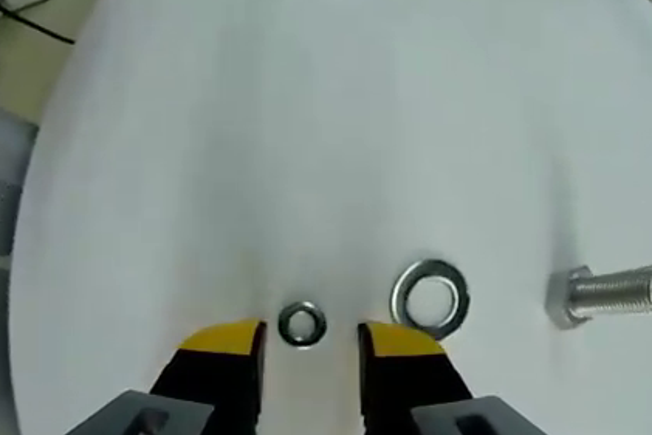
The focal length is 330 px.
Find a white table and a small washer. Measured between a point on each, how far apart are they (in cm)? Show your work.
White table: pixel (335, 67), depth ~ 15.8 cm
Small washer: pixel (301, 325), depth ~ 12.1 cm
Difference in the image plane ~ 11.6 cm
Depth difference = 15.8 - 12.1 = 3.7 cm
Straight-line distance = sqrt(difference in the image plane**2 + depth difference**2) = sqrt(11.6**2 + 3.7**2) = 12.2 cm
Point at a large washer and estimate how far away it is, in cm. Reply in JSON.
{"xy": [431, 296], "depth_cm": 12.2}
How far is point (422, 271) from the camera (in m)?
0.125
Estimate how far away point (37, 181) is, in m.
0.145
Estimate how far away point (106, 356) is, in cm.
11.6
